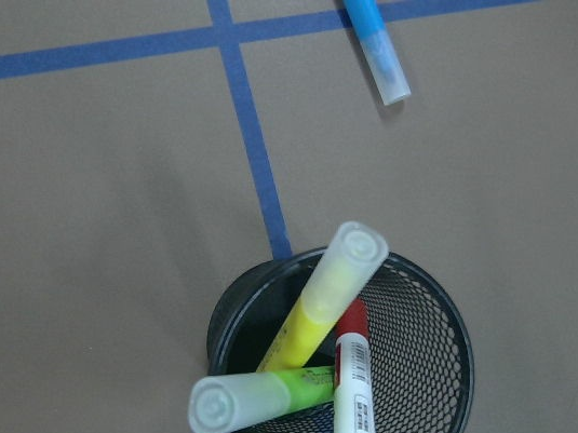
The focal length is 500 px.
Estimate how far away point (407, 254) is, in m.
0.271
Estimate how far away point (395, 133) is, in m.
0.270
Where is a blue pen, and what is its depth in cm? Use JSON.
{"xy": [364, 15], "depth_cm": 25.3}
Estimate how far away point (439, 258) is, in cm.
27.6
